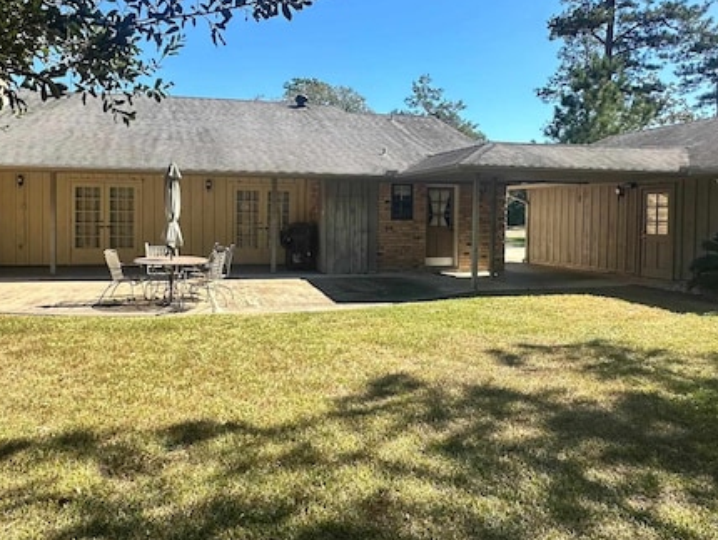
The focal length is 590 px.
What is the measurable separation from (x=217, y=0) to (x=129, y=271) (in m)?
12.0

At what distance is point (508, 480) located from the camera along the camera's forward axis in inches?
150

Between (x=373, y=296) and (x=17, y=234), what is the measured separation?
9.41 meters

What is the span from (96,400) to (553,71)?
31.1 m

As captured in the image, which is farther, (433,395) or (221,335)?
(221,335)

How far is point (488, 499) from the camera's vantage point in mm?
3573

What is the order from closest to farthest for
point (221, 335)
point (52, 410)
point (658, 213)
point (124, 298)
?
point (52, 410) → point (221, 335) → point (124, 298) → point (658, 213)

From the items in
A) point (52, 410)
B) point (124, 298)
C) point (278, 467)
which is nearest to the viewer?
point (278, 467)

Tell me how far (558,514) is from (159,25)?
3259 millimetres

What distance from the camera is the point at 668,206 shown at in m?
14.3

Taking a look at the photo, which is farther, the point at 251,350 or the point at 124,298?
the point at 124,298

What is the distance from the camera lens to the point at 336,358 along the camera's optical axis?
6.48m

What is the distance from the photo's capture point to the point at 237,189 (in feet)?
50.2

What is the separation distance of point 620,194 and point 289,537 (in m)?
14.7

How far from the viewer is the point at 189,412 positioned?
15.5 ft

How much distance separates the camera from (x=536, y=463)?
13.4 ft

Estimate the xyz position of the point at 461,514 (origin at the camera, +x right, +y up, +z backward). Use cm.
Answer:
(54, -132, -339)

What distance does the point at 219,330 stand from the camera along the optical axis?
305 inches

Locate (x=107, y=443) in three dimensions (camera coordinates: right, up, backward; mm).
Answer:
(-1758, -1209, -4051)

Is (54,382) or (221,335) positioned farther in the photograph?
(221,335)

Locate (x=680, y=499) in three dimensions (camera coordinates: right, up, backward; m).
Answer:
(1.83, -1.31, -3.74)

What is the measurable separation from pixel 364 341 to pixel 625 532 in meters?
4.20

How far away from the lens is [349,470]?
12.6 ft
